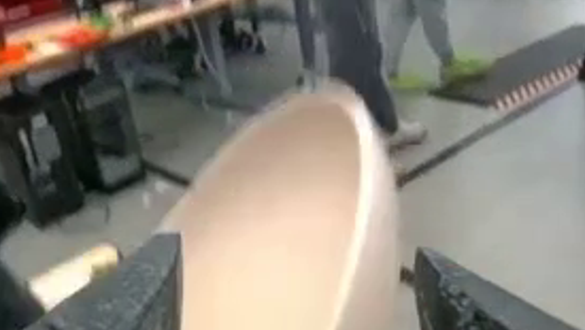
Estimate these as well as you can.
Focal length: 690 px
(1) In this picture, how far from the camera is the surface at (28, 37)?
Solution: 312.2 centimetres
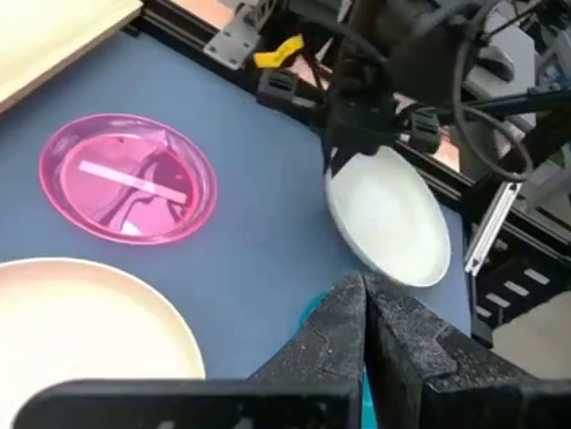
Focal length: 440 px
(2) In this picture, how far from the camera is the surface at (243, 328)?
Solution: 39.1 centimetres
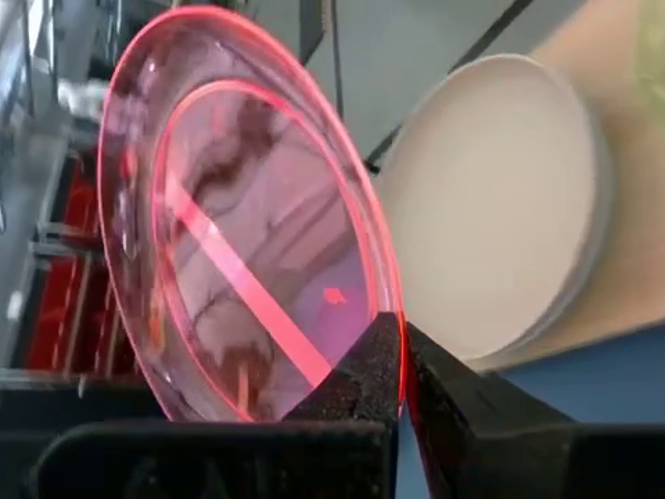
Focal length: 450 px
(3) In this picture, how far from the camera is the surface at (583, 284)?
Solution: 24.5 centimetres
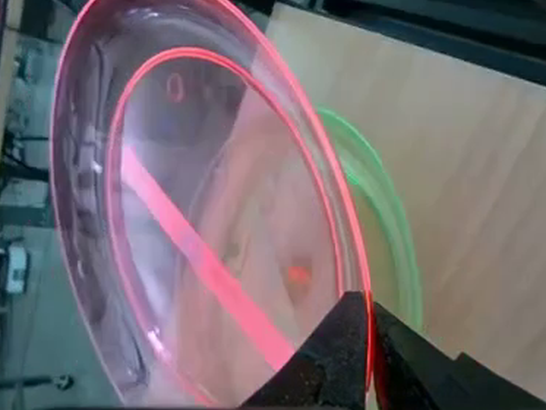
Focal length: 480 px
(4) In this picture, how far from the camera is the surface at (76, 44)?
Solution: 17.4 centimetres
